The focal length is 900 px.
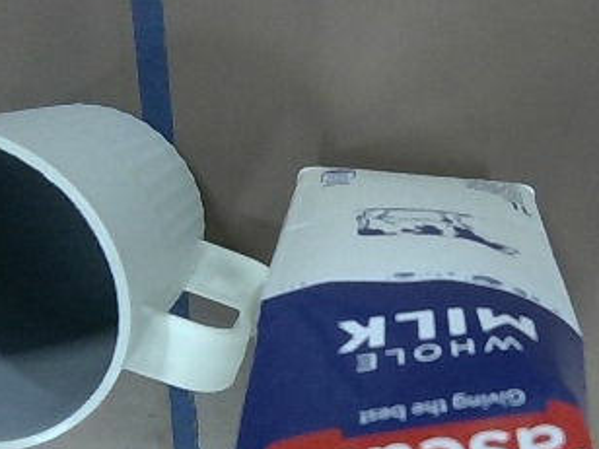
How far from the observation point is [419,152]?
0.970 ft

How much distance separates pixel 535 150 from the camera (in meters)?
0.291

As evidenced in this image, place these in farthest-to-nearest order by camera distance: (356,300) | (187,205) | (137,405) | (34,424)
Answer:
(137,405) > (187,205) > (34,424) > (356,300)

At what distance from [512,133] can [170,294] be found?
0.122 m

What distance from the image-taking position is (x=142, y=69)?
0.301 meters

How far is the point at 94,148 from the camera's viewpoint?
24.2 centimetres

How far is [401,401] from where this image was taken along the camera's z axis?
0.483 feet

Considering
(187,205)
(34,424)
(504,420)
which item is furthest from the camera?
(187,205)

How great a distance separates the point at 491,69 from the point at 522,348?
0.149 meters

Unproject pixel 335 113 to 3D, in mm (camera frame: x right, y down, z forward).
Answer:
(12, -36, 296)

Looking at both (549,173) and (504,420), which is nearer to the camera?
(504,420)

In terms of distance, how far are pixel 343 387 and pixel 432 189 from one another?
0.367ft

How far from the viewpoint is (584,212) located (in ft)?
0.961

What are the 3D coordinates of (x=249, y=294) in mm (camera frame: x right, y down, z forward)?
(-16, 23, 294)

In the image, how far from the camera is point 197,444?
328mm

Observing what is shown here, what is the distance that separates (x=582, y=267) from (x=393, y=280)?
0.134 meters

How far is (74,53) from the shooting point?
11.92 inches

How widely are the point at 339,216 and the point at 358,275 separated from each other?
0.044m

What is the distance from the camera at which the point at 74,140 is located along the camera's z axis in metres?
0.241

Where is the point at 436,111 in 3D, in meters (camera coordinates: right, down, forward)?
(0.044, -0.036, 0.292)

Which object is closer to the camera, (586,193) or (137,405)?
(586,193)

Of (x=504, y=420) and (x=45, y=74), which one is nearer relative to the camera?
(x=504, y=420)

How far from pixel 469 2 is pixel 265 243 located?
10.3cm
